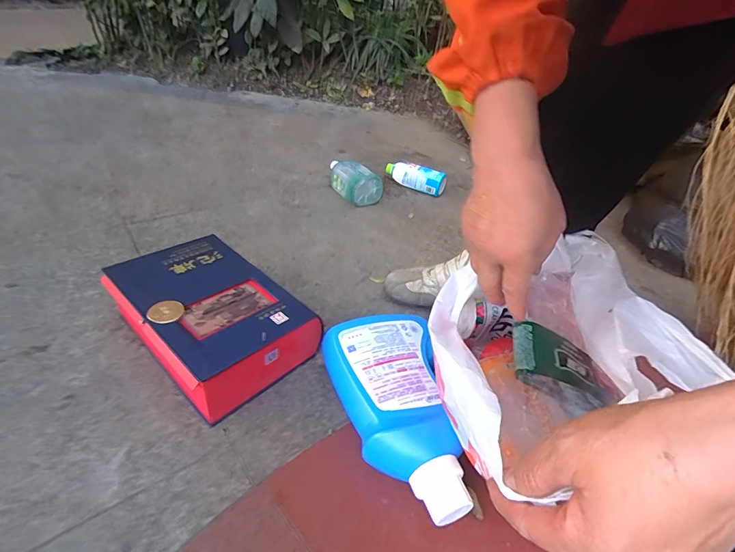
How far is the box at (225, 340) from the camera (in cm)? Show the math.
Endpoints: (116, 263), (234, 410)
True span ≈ 29.3 cm
Span in the image = √((234 − 116)² + (410 − 263)²) = 189 px
Focal length ≈ 380 px
Depth = focal length × true span / span in the image = 380 × 29.3 / 189 = 58.9 cm
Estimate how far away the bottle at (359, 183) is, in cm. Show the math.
Endpoints: (329, 165), (380, 200)
True span ≈ 17.5 cm
Span in the image = √((380 − 329)² + (200 − 165)²) = 62 px
Depth = focal length × true span / span in the image = 380 × 17.5 / 62 = 107.3 cm
